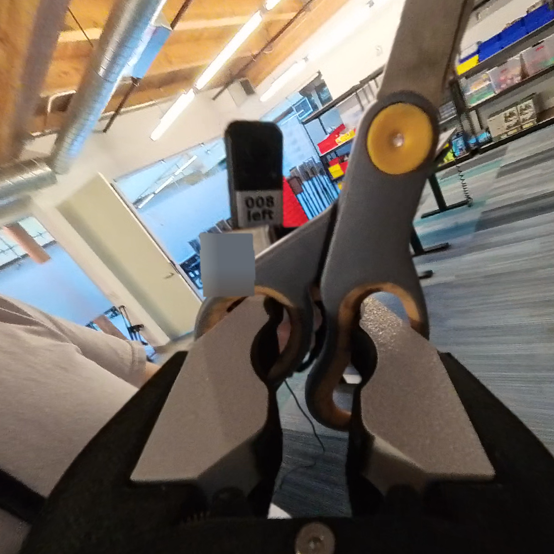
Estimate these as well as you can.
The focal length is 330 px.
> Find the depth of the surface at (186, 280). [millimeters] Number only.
5128
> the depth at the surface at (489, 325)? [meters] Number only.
1.816
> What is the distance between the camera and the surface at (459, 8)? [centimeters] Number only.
8.2
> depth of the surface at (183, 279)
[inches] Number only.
197.3
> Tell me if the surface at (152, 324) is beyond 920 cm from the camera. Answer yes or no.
no
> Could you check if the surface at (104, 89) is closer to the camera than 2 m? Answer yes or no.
no
